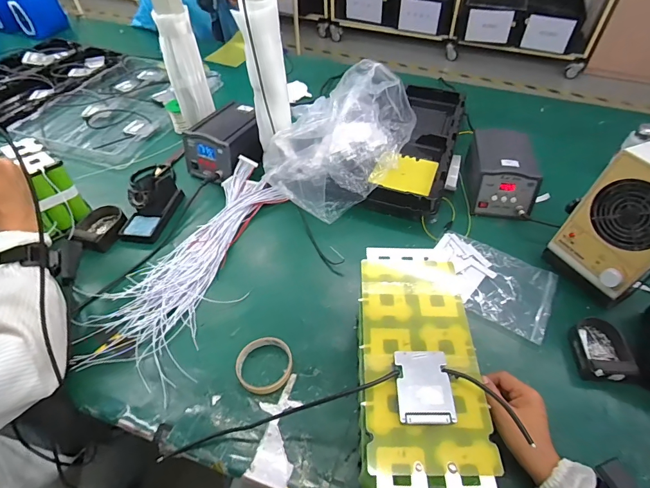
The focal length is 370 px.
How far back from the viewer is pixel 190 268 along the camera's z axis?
685 mm

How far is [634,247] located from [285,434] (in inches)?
24.00

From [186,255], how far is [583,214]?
2.304 ft

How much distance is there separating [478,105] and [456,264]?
25.38 inches

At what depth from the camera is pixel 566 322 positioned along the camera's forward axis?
24.65 inches

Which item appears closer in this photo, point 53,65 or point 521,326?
point 521,326

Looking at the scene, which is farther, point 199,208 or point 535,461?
point 199,208

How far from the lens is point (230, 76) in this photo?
4.160ft

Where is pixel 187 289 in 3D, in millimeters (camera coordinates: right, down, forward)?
(-237, 79, 663)

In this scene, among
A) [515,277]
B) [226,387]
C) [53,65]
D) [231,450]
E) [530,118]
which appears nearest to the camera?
[231,450]

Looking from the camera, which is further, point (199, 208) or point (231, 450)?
point (199, 208)

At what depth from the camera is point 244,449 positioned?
0.509 metres

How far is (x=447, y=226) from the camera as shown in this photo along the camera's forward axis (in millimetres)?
771

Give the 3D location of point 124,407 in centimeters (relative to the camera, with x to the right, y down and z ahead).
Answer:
(-28.1, 22.9, 54.4)

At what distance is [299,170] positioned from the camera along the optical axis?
0.750 m

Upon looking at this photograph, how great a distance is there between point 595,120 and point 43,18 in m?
1.867

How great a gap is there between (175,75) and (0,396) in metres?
0.632

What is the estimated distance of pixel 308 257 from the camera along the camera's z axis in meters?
0.843

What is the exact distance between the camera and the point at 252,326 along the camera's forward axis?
63.6 cm

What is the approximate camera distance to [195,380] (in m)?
0.572

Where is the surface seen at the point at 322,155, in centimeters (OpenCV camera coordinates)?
(-0.4, -18.1, 76.5)

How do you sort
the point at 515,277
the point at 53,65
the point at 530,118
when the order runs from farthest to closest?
the point at 53,65, the point at 530,118, the point at 515,277

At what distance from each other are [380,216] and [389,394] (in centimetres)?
46.0
